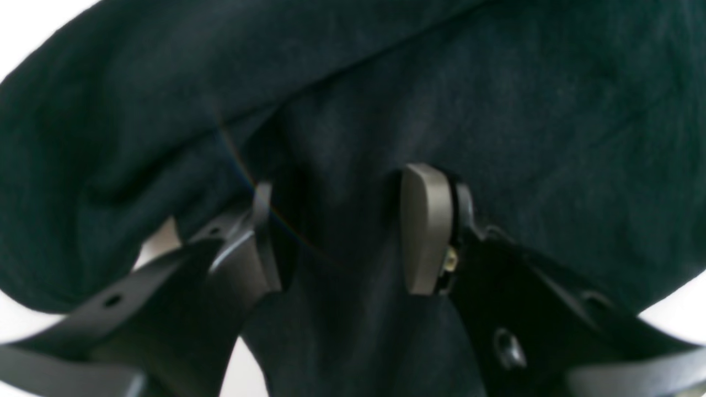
camera to point 685,317 distance pls
Give it in metres. Answer: 0.136 metres
